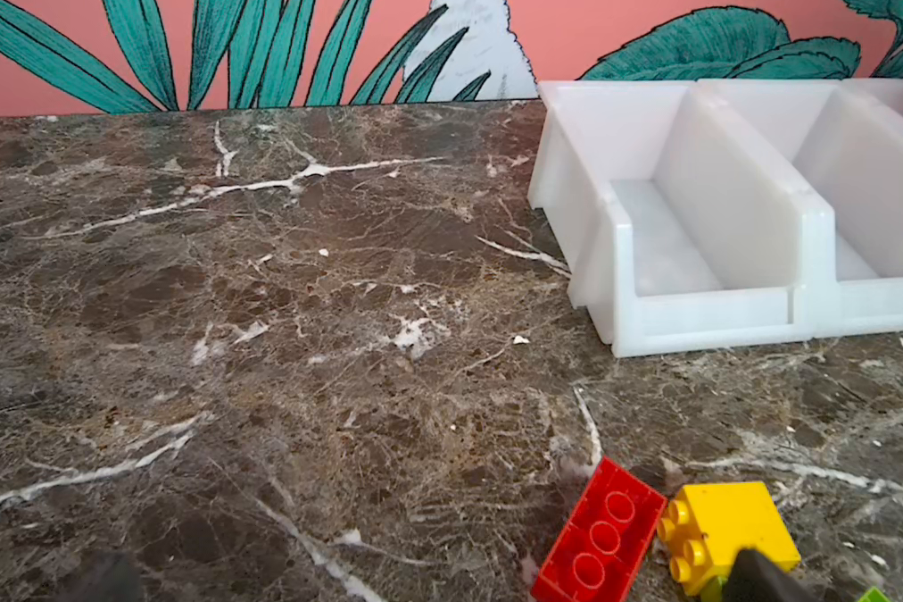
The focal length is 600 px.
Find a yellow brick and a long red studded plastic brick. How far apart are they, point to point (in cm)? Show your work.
Yellow brick: pixel (718, 520), depth ≈ 25.4 cm
Long red studded plastic brick: pixel (599, 550), depth ≈ 24.4 cm
Gap across the image ≈ 5.4 cm
Depth gap = 25.4 - 24.4 = 1.0 cm
Straight-line distance = √(gap across the image² + depth gap²) = √(5.4² + 1.0²) = 5.5 cm
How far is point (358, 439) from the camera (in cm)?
30.1
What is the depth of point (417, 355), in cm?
34.0
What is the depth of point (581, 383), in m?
0.334
